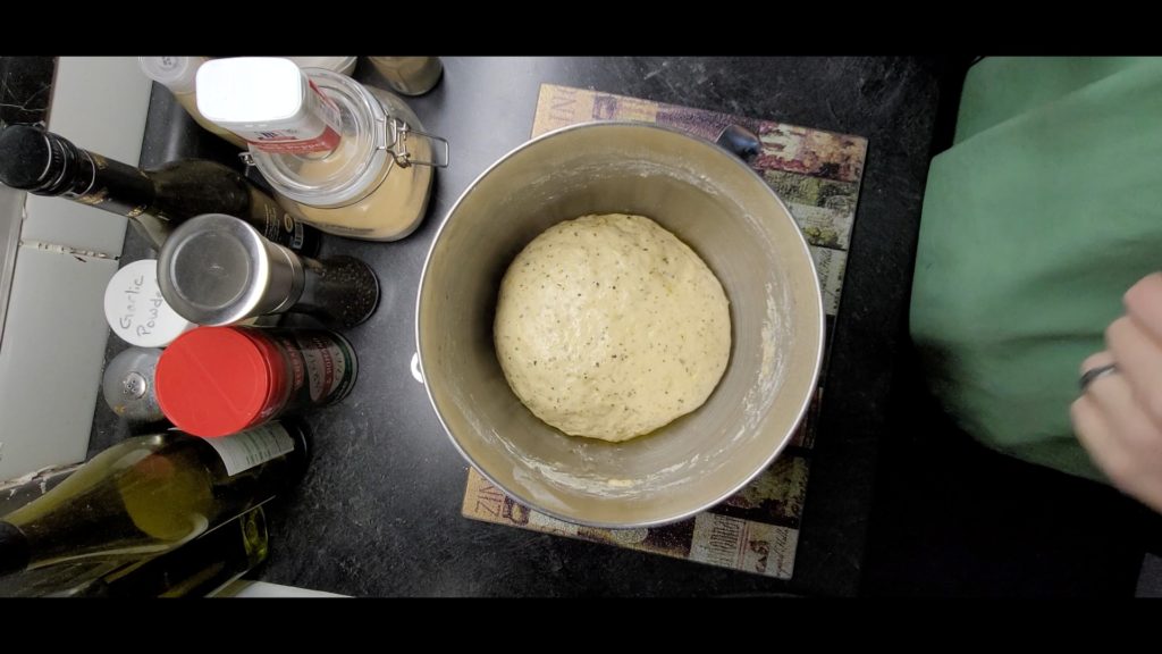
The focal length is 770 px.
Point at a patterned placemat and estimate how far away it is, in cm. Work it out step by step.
Pixel: (828, 234)
Edge pixels: (692, 559), (756, 119)
Span in pixels = √((756 - 692)² + (559 - 119)²) = 445 px
Actual span ≈ 33.3 cm
Distance = focal length · actual span / span in pixels = 770 · 33.3 / 445 = 57.6 cm
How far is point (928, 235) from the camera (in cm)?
56.4
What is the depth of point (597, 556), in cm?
59.7
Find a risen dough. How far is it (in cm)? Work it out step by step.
Pixel: (611, 326)
Edge pixels: (498, 305), (729, 352)
Span in pixels = √((729 - 498)² + (352 - 305)²) = 236 px
Actual span ≈ 16.0 cm
Distance = focal length · actual span / span in pixels = 770 · 16.0 / 236 = 52.2 cm
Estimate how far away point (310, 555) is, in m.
0.606
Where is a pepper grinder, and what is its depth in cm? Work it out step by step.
Pixel: (258, 276)
Edge pixels: (158, 260), (377, 296)
Span in pixels = √((377 - 158)² + (296 - 260)²) = 222 px
Actual span ≈ 13.6 cm
Distance = focal length · actual span / span in pixels = 770 · 13.6 / 222 = 47.2 cm
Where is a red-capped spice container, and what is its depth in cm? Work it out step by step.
Pixel: (250, 377)
Edge pixels: (157, 388), (356, 363)
Span in pixels = √((356 - 157)² + (388 - 363)²) = 201 px
Actual span ≈ 12.4 cm
Distance = focal length · actual span / span in pixels = 770 · 12.4 / 201 = 47.5 cm
